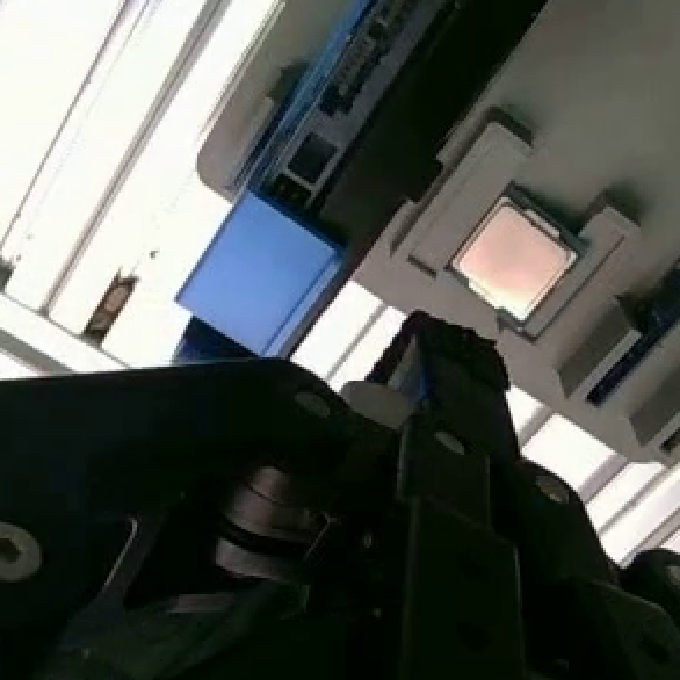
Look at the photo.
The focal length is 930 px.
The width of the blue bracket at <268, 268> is 2.1 centimeters.
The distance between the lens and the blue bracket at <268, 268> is 16.6 centimeters.
